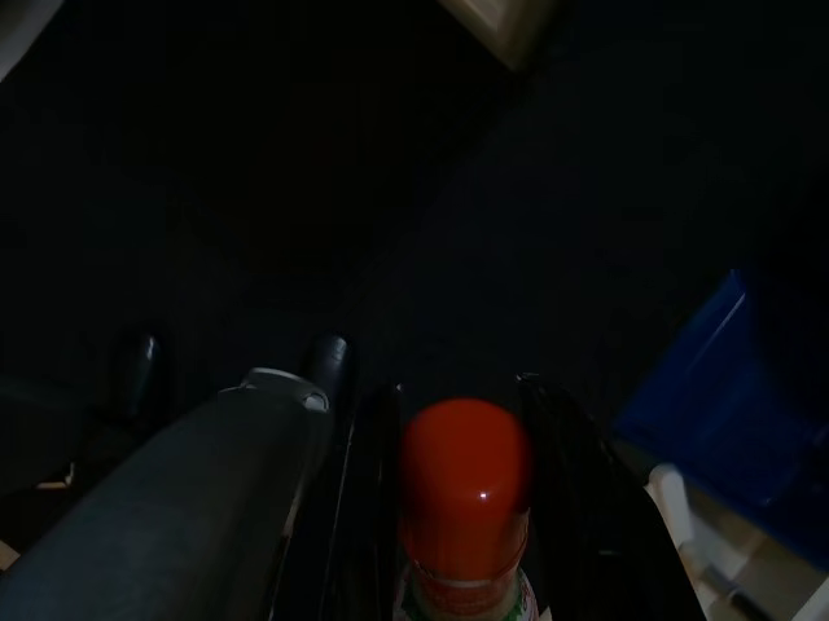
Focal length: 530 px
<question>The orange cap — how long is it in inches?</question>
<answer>1.2 in</answer>
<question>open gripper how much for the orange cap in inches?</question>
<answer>0.8 in</answer>
